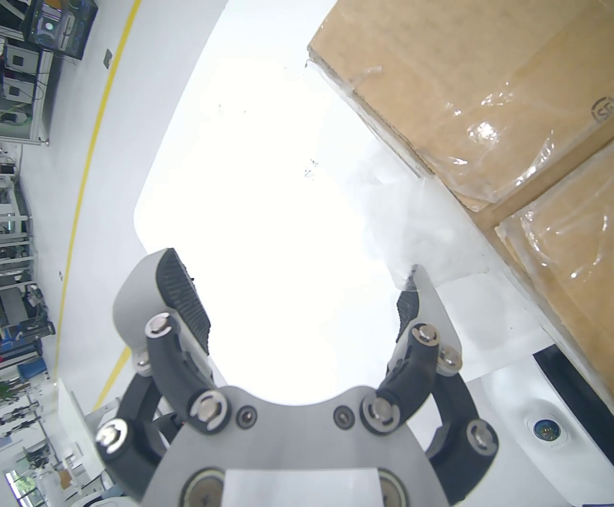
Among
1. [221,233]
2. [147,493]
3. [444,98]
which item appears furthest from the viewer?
[221,233]

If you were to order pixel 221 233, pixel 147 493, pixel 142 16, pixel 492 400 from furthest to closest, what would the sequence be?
pixel 142 16
pixel 492 400
pixel 221 233
pixel 147 493

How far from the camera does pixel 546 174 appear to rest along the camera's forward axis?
0.258 ft

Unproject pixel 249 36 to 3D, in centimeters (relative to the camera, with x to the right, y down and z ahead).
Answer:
(-6.9, -30.5, 30.3)

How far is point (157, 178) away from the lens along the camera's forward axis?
45.5cm

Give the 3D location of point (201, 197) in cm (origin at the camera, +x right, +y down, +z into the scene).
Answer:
(-17.2, -10.3, 40.3)

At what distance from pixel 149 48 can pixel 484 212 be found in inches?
79.02

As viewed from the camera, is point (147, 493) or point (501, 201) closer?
point (147, 493)

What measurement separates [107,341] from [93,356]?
65.7 cm

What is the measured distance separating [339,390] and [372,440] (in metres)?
0.323

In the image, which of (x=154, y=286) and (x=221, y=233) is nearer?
(x=154, y=286)

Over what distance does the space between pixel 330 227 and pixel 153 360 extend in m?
0.255

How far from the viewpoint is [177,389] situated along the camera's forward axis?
0.063 m

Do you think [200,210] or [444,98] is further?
[200,210]

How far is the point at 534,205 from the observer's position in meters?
0.080

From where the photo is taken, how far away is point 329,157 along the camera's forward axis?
0.283 m

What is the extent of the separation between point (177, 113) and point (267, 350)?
446 millimetres

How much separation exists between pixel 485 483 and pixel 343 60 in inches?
53.91

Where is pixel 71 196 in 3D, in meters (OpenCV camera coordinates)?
(-2.347, -0.605, 2.218)

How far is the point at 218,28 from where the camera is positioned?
1.058 ft

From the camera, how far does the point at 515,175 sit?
8.3 cm

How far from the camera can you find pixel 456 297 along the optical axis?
243 millimetres

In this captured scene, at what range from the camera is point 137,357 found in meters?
0.080
